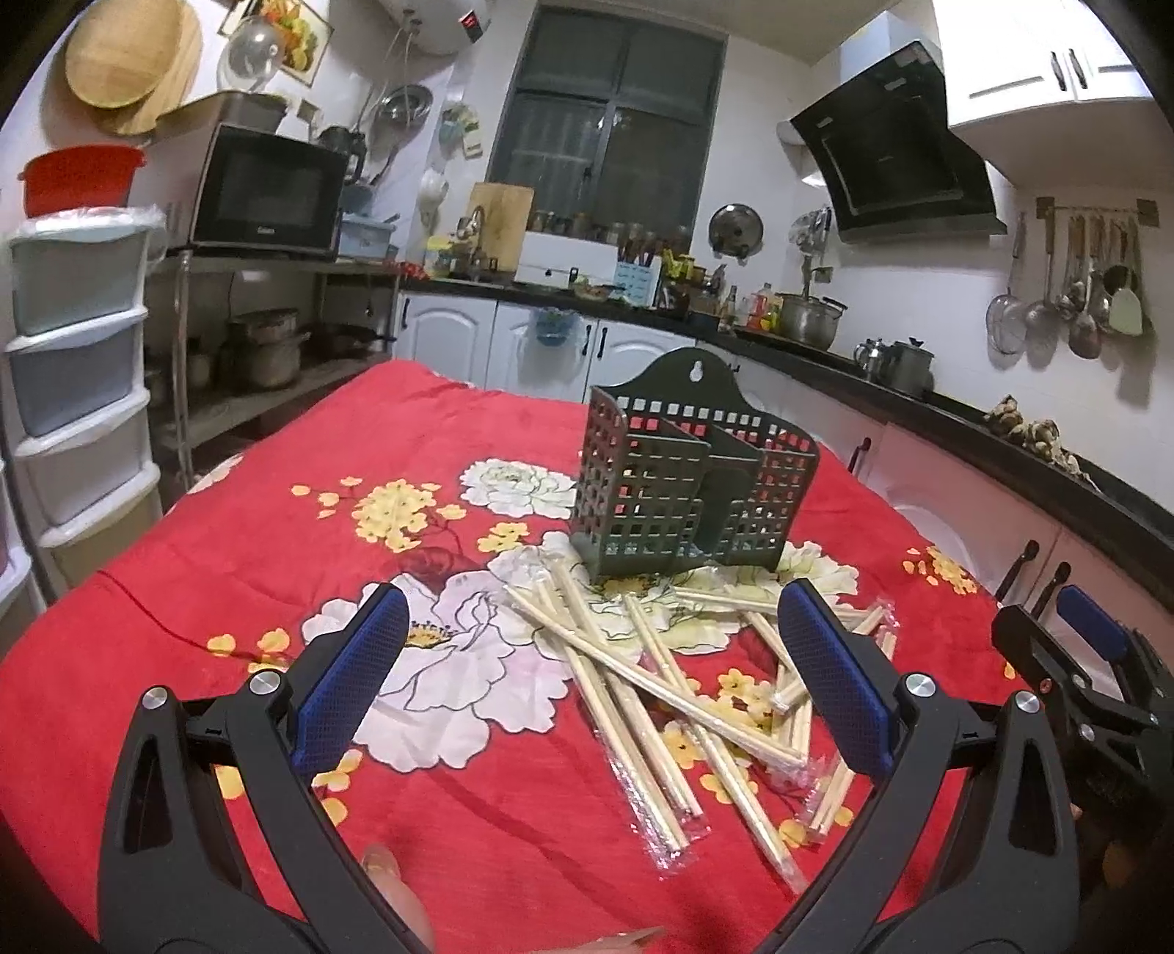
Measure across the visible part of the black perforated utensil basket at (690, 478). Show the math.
Physical size ≈ 16.9 cm
Opposite edges: (687, 348), (698, 565)
Size in pixels = √((698 − 687)² + (565 − 348)²) = 217 px
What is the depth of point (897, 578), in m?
0.361
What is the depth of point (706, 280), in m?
2.138
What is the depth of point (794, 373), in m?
0.973
